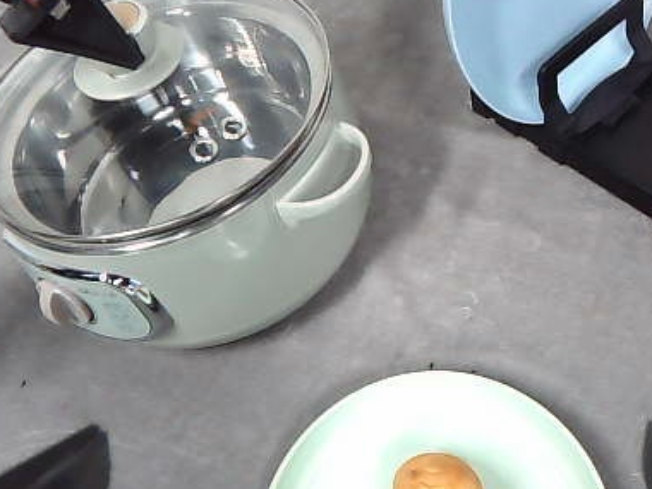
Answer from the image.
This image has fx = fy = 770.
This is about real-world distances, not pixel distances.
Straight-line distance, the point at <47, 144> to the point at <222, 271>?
I'd say 18.5 centimeters.

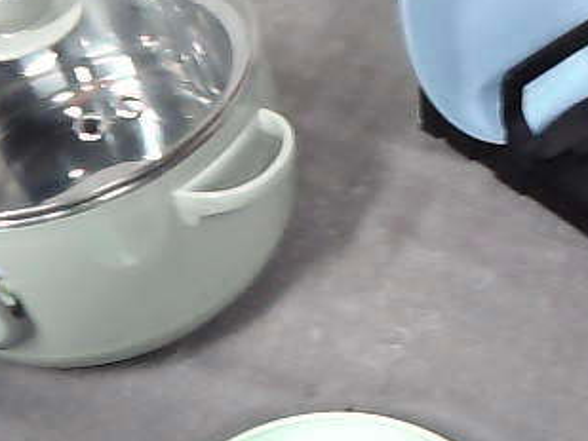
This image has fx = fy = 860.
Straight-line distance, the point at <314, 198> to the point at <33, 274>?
I'd say 21.2 centimeters.

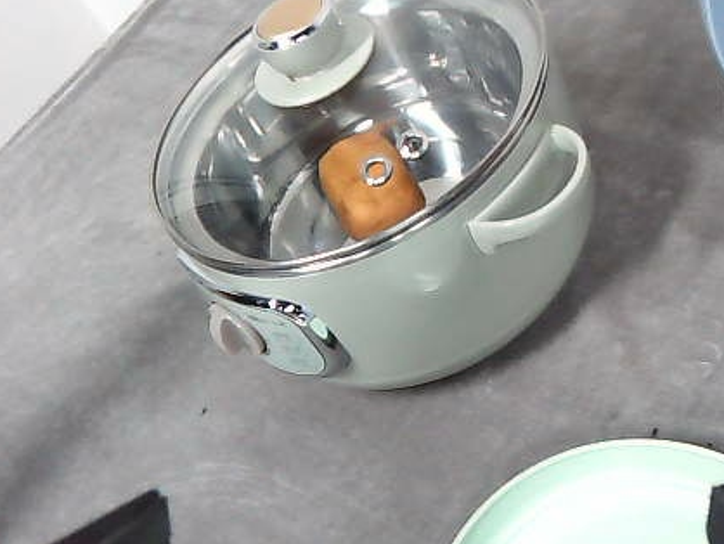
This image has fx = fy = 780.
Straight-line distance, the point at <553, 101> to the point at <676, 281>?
I'd say 13.3 centimeters.

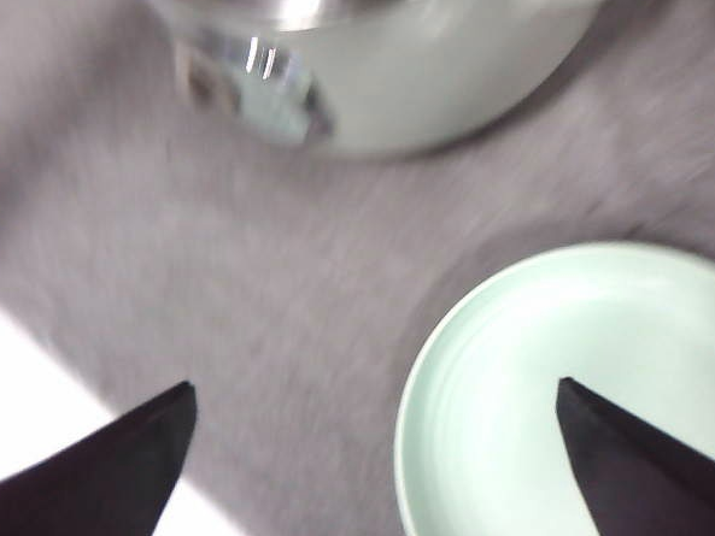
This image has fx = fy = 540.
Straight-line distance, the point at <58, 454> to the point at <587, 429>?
I'd say 9.5 centimeters.

